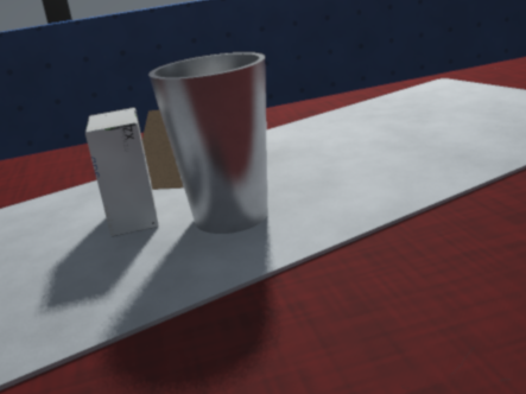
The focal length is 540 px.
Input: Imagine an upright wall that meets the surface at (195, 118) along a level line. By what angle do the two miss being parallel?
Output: 6°
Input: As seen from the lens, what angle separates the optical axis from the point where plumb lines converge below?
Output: 66°
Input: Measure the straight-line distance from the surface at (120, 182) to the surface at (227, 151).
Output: 3 in
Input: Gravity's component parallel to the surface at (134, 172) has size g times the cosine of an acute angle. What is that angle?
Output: 0°
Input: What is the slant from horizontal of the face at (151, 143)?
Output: 35°
